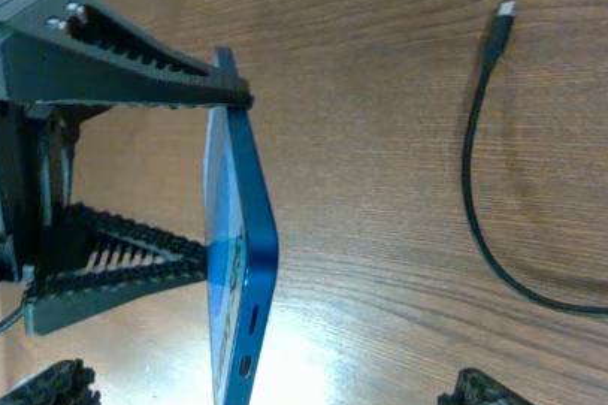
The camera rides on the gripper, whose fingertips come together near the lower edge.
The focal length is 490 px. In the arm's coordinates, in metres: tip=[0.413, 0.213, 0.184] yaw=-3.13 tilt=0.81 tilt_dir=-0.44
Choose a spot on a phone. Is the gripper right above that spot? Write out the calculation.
Phone: at (238, 211)
Spot straight below the gripper: (547, 254)
Error right in the picture ≈ -0.027 m
Error up in the picture ≈ 0.031 m
Picture right, in the arm's axes = (cos(yaw), sin(yaw)) = (cos(-3.13), sin(-3.13)) = (-1.000, -0.012)
Picture up, in the arm's axes = (-sin(yaw), cos(yaw)) = (0.012, -1.000)
Move = error right × picture right + error up × picture up = -0.027 × (-1.000, -0.012) + 0.031 × (0.012, -1.000) = (0.027, -0.031) m
Goal = tip + move = (0.413, 0.213) + (0.027, -0.031) = (0.440, 0.182) m
Distance to move = √(0.027² + (-0.031)²) = 0.041 m
Lined up (within 0.02 m)? 0.041 ≥ 0.02, so no
